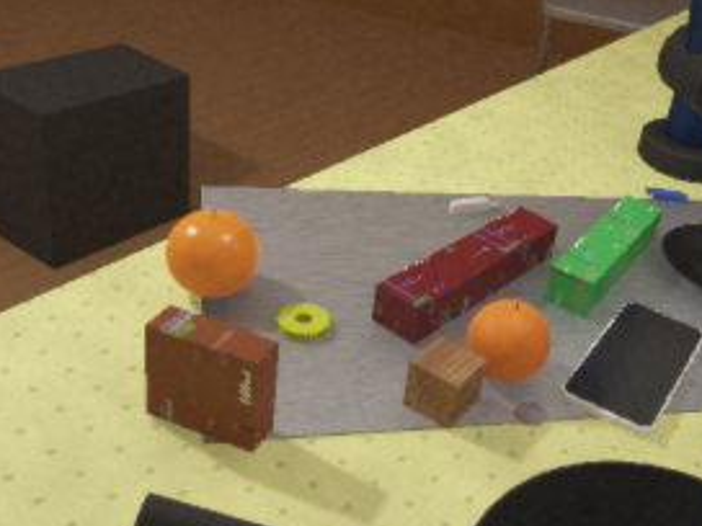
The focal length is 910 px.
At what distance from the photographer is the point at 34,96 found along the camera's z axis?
1.753 metres

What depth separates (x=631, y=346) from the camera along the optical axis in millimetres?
742

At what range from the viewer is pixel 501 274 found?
0.799m

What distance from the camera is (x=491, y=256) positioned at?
2.583 feet

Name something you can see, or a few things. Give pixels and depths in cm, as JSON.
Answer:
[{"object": "box", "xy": [602, 256], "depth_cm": 80.4}, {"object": "phone", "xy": [633, 367], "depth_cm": 71.9}]

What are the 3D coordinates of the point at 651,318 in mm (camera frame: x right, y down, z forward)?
(266, 50, 779)

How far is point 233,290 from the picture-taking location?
0.750 metres

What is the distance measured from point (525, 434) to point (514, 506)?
4.47 inches

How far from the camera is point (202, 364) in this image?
0.605 meters

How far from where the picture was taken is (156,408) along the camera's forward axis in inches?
25.36

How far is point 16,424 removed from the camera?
25.22 inches

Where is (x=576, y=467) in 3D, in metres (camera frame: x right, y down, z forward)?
(0.145, 0.133, 0.573)
